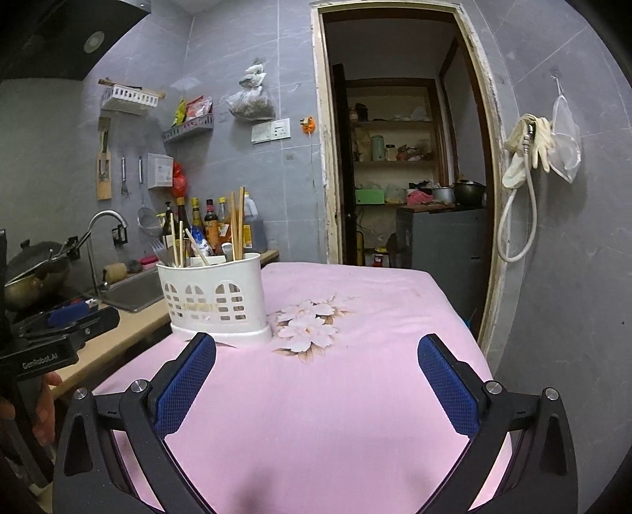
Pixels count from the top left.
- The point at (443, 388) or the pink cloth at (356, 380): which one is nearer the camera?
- The point at (443, 388).
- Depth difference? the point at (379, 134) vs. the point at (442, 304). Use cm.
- 154.4 cm.
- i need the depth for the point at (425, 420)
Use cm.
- 17.6 cm.
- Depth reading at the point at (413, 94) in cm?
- 173.0 cm.
